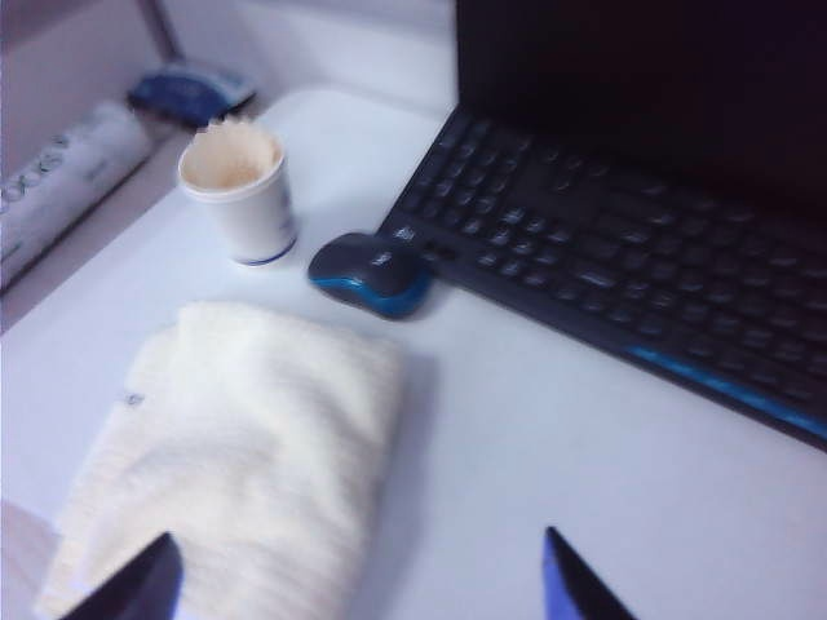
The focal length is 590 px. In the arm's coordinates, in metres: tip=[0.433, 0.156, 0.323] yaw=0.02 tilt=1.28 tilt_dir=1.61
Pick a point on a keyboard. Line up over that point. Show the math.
Keyboard: at (622, 278)
Going straight down, the gripper lands: below the picture
Offset right in the picture ≈ 0.124 m
Offset up in the picture ≈ 0.247 m
Picture right, in the arm's axes = (cos(yaw), sin(yaw)) = (cos(0.02), sin(0.02)) = (1.000, 0.020)
Picture up, in the arm's axes = (-sin(yaw), cos(yaw)) = (-0.020, 1.000)
Move = offset right * picture right + offset up * picture up = 0.124 * (1.000, 0.020) + 0.247 * (-0.020, 1.000) = (0.119, 0.249) m
Target = tip + move = (0.433, 0.156) + (0.119, 0.249) = (0.552, 0.405) m
Distance to move = sqrt(0.119^2 + 0.249^2) = 0.276 m
Lined up already (within 0.02 m)? 0.276 >= 0.02, so no
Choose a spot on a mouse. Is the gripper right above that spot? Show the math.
Mouse: at (370, 273)
Going straight down, the gripper lands: below the picture
Offset right in the picture ≈ -0.048 m
Offset up in the picture ≈ 0.254 m
Picture right, in the arm's axes = (cos(yaw), sin(yaw)) = (cos(0.02), sin(0.02)) = (1.000, 0.020)
Picture up, in the arm's axes = (-sin(yaw), cos(yaw)) = (-0.020, 1.000)
Move = offset right * picture right + offset up * picture up = -0.048 * (1.000, 0.020) + 0.254 * (-0.020, 1.000) = (-0.053, 0.253) m
Target = tip + move = (0.433, 0.156) + (-0.053, 0.253) = (0.380, 0.409) m
Distance to move = sqrt((-0.053)^2 + 0.253^2) = 0.258 m
Lined up (within 0.02 m)? 0.258 >= 0.02, so no
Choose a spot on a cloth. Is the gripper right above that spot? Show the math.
Cloth: at (239, 454)
Going straight down, the gripper lands: below the picture
Offset right in the picture ≈ -0.111 m
Offset up in the picture ≈ 0.120 m
Picture right, in the arm's axes = (cos(yaw), sin(yaw)) = (cos(0.02), sin(0.02)) = (1.000, 0.020)
Picture up, in the arm's axes = (-sin(yaw), cos(yaw)) = (-0.020, 1.000)
Move = offset right * picture right + offset up * picture up = -0.111 * (1.000, 0.020) + 0.120 * (-0.020, 1.000) = (-0.113, 0.118) m
Target = tip + move = (0.433, 0.156) + (-0.113, 0.118) = (0.320, 0.274) m
Distance to move = sqrt((-0.113)^2 + 0.118^2) = 0.163 m
Lined up (within 0.02 m)? 0.163 >= 0.02, so no
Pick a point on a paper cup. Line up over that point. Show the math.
Paper cup: at (239, 194)
Going straight down, the gripper lands: below the picture
Offset right in the picture ≈ -0.129 m
Offset up in the picture ≈ 0.281 m
Picture right, in the arm's axes = (cos(yaw), sin(yaw)) = (cos(0.02), sin(0.02)) = (1.000, 0.020)
Picture up, in the arm's axes = (-sin(yaw), cos(yaw)) = (-0.020, 1.000)
Move = offset right * picture right + offset up * picture up = -0.129 * (1.000, 0.020) + 0.281 * (-0.020, 1.000) = (-0.135, 0.278) m
Target = tip + move = (0.433, 0.156) + (-0.135, 0.278) = (0.298, 0.434) m
Distance to move = sqrt((-0.135)^2 + 0.278^2) = 0.309 m
Lined up already (within 0.02 m)? 0.309 >= 0.02, so no
